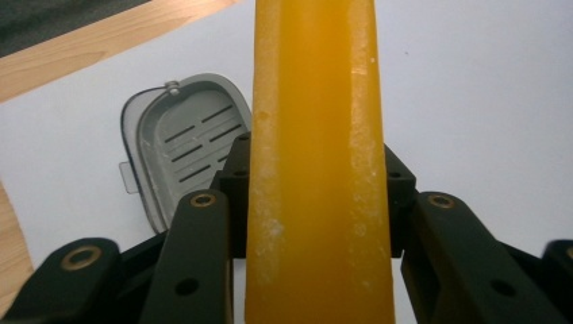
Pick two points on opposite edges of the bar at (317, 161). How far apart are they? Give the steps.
Real size ≈ 3.5 cm
Endpoints: (250, 161), (384, 161)
Apparent size = 384 − 250 = 134 px
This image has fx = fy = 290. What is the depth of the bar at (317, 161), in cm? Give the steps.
Depth = focal length × real size ÷ apparent size = 290 × 3.5 ÷ 134 = 7.6 cm
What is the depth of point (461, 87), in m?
0.274
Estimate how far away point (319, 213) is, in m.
0.072
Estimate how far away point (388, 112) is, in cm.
26.2
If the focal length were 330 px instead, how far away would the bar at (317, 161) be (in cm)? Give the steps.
Depth = focal length × real size ÷ apparent size = 330 × 3.5 ÷ 134 = 8.6 cm
